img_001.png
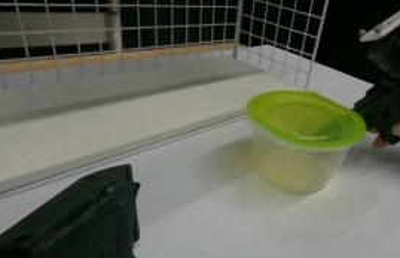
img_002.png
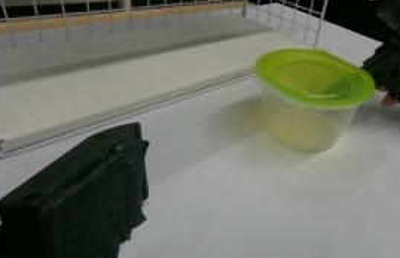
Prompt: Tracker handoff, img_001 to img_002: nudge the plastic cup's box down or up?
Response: up

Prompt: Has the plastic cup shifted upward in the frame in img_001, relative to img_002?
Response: no

